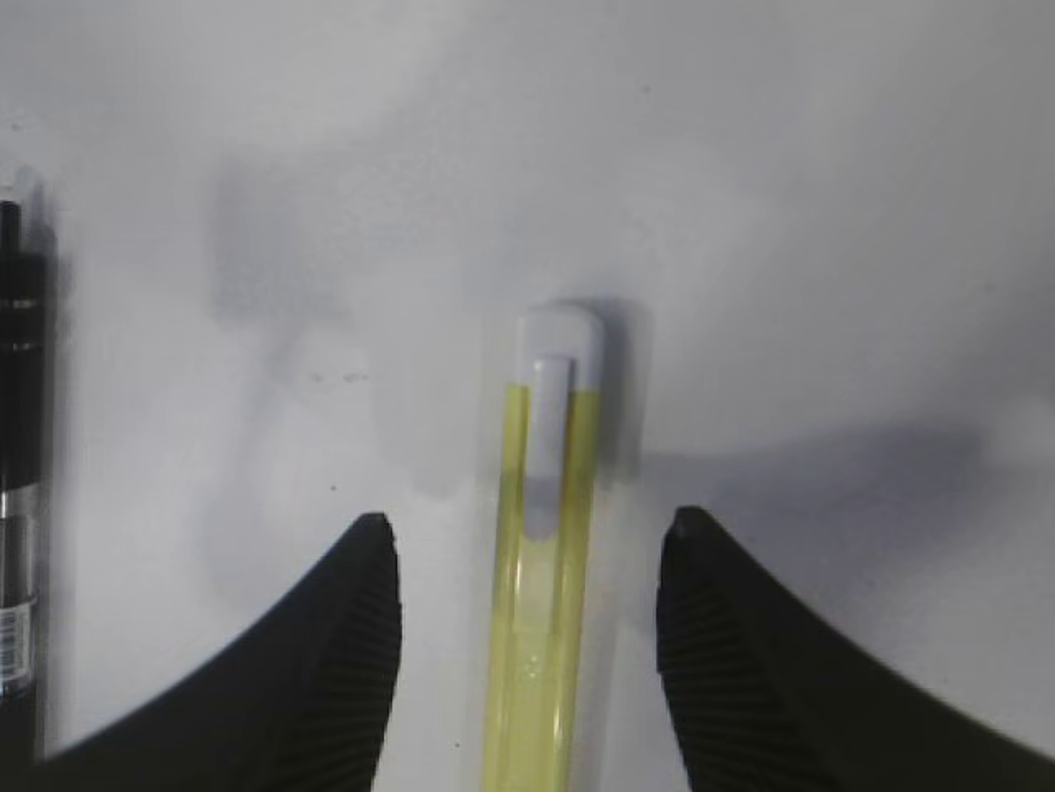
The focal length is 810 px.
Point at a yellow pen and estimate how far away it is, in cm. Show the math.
Pixel: (554, 388)
Opposite edges: (496, 546), (586, 552)
Apparent size = √((586 − 496)² + (552 − 546)²) = 90 px
Physical size ≈ 1.5 cm
Depth = focal length × physical size / apparent size = 810 × 1.5 / 90 = 13.5 cm
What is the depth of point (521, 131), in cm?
13.1
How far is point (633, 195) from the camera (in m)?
0.130
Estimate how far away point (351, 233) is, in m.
0.139
